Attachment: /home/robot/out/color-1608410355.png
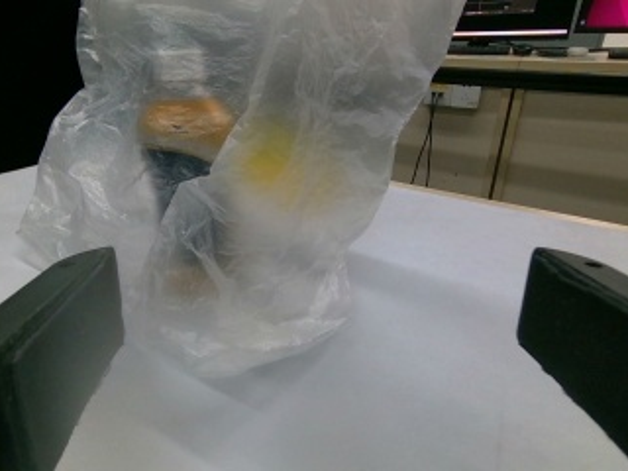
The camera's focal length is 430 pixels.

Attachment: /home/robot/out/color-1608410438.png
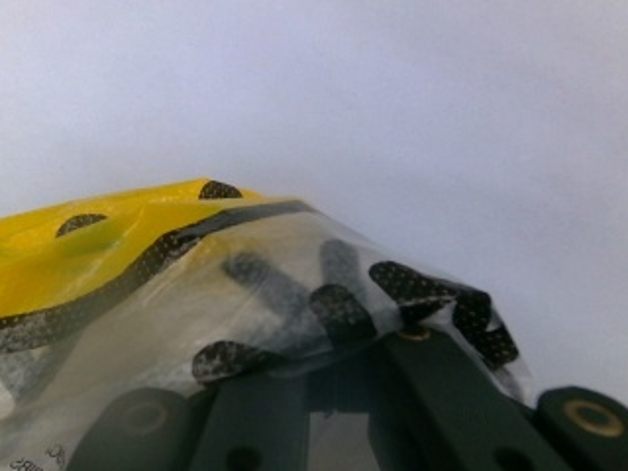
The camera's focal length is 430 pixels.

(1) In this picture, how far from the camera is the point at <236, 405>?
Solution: 55 mm
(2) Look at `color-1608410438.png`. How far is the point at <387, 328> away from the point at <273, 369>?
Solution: 21 mm
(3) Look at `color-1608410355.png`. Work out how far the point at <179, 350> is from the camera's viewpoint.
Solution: 197 mm
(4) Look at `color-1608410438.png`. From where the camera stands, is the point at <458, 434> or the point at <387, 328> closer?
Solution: the point at <458, 434>
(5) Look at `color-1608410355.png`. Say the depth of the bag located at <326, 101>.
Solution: 212 mm
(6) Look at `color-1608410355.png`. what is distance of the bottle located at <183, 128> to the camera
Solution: 246 mm
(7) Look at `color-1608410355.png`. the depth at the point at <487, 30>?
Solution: 1641 mm
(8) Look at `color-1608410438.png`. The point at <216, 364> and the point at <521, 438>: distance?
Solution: 41 mm
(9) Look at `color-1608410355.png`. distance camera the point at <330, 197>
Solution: 242 mm
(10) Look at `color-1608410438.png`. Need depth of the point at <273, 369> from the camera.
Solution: 63 mm
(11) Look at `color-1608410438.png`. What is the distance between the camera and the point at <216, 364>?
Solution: 64 mm
